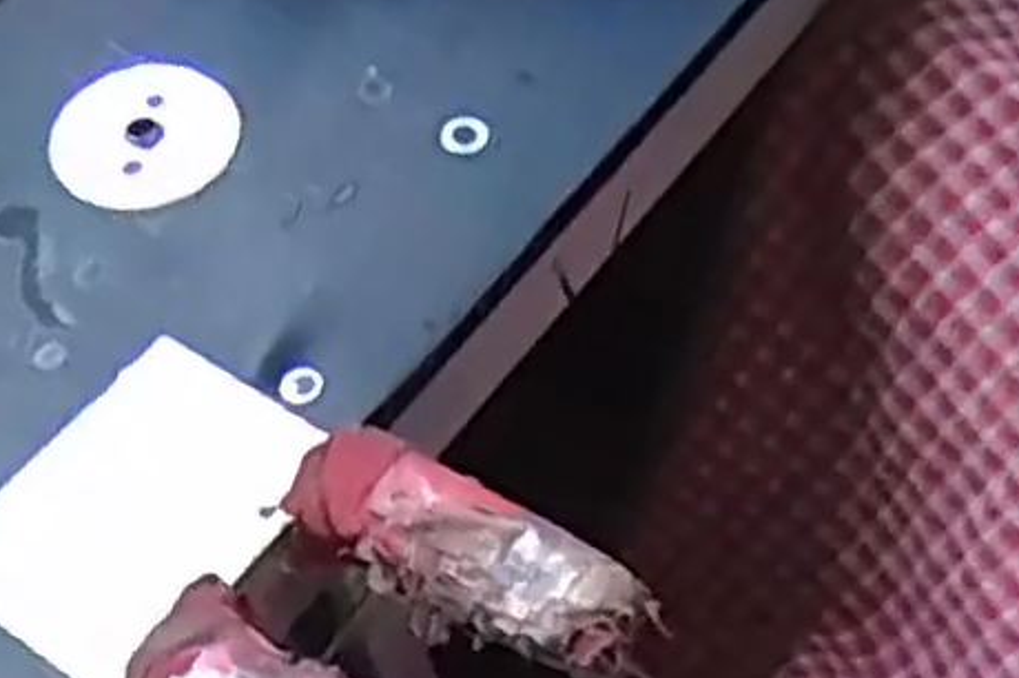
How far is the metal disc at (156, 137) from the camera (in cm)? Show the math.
Edges: (47, 138), (241, 137)
Actual span ≈ 4.8 cm
Apparent span = √((241 − 47)² + (138 − 137)²) = 194 px
Focal length ≈ 1520 px
Depth = focal length × actual span ÷ apparent span = 1520 × 4.8 ÷ 194 = 37.6 cm
